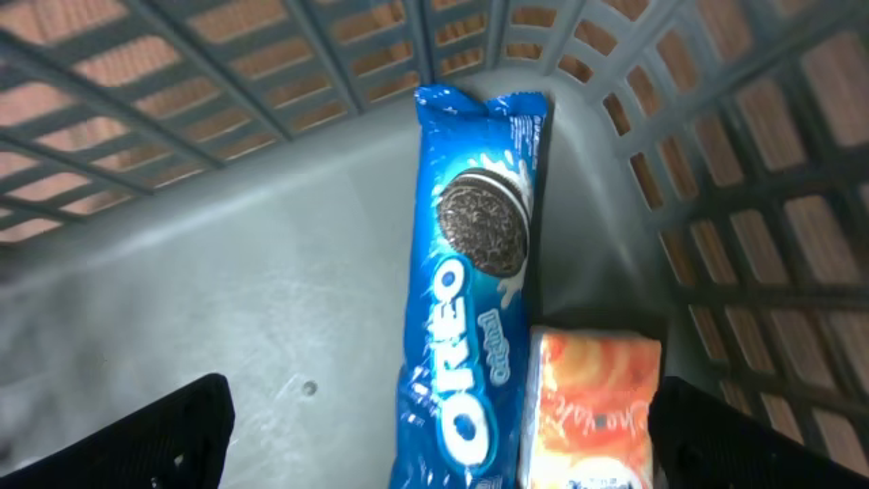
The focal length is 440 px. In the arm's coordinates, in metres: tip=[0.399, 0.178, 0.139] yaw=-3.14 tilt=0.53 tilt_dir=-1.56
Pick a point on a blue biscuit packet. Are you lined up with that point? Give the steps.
Blue biscuit packet: at (459, 395)
Going straight down, the gripper lands at: (435, 340)
Gap right in the picture ≈ 0.011 m
Gap up in the picture ≈ -0.024 m
Picture right, in the arm's axes = (cos(yaw), sin(yaw)) = (cos(-3.14), sin(-3.14)) = (-1.000, -0.002)
Picture up, in the arm's axes = (-sin(yaw), cos(yaw)) = (0.002, -1.000)
Move = gap right · picture right + gap up · picture up = 0.011 · (-1.000, -0.002) + (-0.024) · (0.002, -1.000) = (-0.011, 0.024) m
New position = tip + move = (0.399, 0.178) + (-0.011, 0.024) = (0.388, 0.202) m
Length of the move = √((-0.011)² + 0.024²) = 0.026 m
Lined up (within 0.02 m)? 0.026 ≥ 0.02, so no
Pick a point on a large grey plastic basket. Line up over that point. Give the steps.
Large grey plastic basket: at (231, 273)
Going straight down, the gripper lands at: (435, 340)
Gap right in the picture ≈ -0.103 m
Gap up in the picture ≈ 0.027 m
Picture right, in the arm's axes = (cos(yaw), sin(yaw)) = (cos(-3.14), sin(-3.14)) = (-1.000, -0.002)
Picture up, in the arm's axes = (-sin(yaw), cos(yaw)) = (0.002, -1.000)
Move = gap right · picture right + gap up · picture up = -0.103 · (-1.000, -0.002) + 0.027 · (0.002, -1.000) = (0.103, -0.027) m
New position = tip + move = (0.399, 0.178) + (0.103, -0.027) = (0.502, 0.151) m
Length of the move = √(0.103² + (-0.027)²) = 0.106 m
Lined up already (within 0.02 m)? 0.106 ≥ 0.02, so no
